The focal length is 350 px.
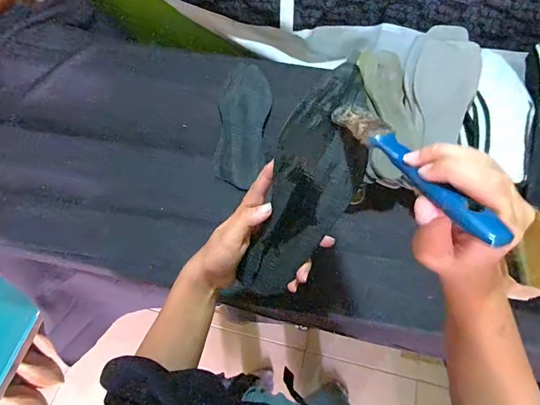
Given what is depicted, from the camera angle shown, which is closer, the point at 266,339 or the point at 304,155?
the point at 304,155

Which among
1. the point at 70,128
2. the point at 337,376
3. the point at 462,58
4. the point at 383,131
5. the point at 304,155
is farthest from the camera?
the point at 337,376

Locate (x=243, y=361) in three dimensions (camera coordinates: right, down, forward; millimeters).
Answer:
(-95, 577, 1311)

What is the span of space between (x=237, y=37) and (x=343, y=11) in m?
0.269

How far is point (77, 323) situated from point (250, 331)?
619 millimetres

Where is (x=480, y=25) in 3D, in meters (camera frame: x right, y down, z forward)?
(0.458, -0.384, 0.757)

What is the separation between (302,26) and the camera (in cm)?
81.0

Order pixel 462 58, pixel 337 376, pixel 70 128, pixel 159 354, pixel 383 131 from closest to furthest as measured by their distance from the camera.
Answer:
1. pixel 383 131
2. pixel 159 354
3. pixel 462 58
4. pixel 70 128
5. pixel 337 376

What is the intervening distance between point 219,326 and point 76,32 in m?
1.011

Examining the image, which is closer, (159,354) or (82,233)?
(159,354)

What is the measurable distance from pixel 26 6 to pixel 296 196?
34.47 inches

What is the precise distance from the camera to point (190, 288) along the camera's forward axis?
1.222ft

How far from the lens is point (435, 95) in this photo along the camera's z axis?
0.551 m

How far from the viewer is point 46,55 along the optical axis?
705mm

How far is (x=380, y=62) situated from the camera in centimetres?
60.0

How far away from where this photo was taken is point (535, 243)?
50.8cm

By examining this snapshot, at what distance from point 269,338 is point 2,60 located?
114.1 centimetres

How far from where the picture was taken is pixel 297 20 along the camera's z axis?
79.4 centimetres

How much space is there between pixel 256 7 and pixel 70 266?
71.4cm

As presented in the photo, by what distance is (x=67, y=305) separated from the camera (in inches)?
33.13

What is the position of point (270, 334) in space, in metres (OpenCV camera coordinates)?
(0.004, 0.490, 1.331)

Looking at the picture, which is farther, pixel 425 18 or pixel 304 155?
pixel 425 18

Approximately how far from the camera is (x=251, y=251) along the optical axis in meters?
0.362
